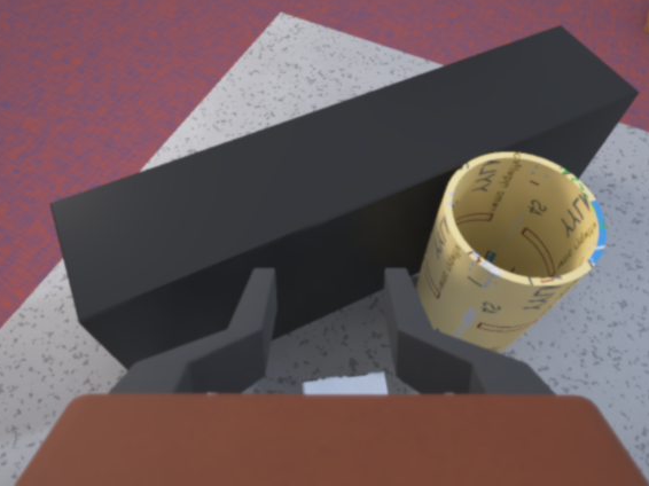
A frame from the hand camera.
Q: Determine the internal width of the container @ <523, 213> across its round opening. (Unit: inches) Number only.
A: 2.0
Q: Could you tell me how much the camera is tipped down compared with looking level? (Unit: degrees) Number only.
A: 60
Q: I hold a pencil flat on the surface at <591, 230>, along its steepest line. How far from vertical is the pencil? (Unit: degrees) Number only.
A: 0
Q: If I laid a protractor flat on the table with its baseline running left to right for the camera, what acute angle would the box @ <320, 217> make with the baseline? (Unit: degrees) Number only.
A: 26
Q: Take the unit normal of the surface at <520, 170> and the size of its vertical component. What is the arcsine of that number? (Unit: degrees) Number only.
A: 0
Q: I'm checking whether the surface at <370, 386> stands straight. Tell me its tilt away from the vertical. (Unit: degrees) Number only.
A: 90
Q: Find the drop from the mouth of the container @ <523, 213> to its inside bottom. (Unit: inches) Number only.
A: 3.3
